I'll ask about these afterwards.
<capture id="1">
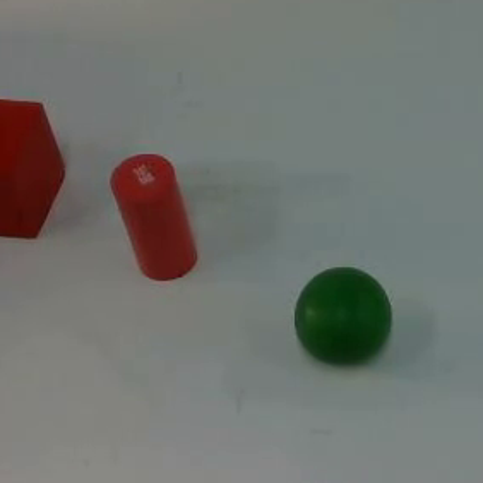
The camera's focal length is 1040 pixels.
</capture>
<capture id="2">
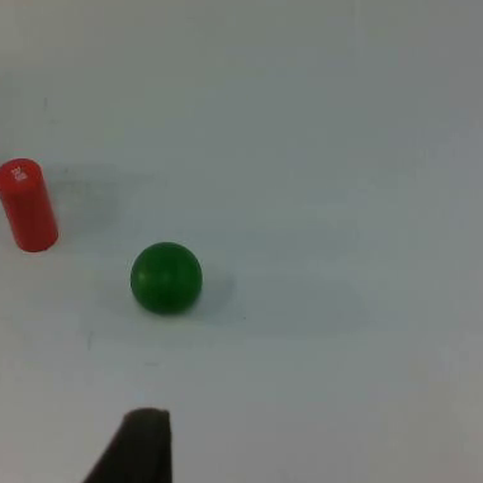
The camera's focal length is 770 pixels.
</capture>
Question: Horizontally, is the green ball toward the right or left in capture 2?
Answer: left

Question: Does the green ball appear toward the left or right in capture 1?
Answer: right

